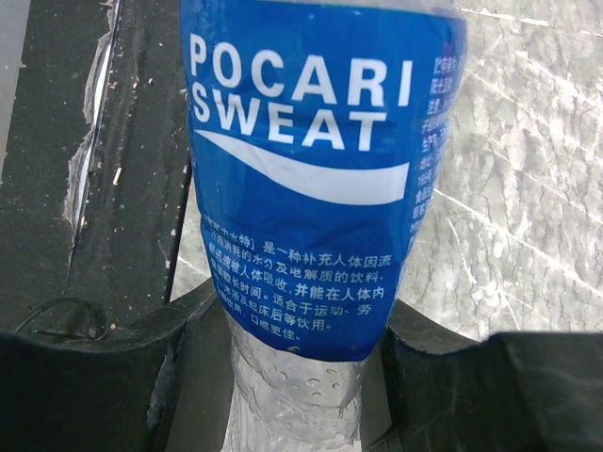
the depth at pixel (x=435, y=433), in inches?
2.1 in.
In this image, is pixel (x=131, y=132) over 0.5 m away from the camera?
No.
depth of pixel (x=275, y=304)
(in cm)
7.0 cm.
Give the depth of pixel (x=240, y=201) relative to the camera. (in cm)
6.3 cm.
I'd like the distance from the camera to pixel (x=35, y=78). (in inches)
9.2 in.
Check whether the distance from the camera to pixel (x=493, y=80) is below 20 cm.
No.
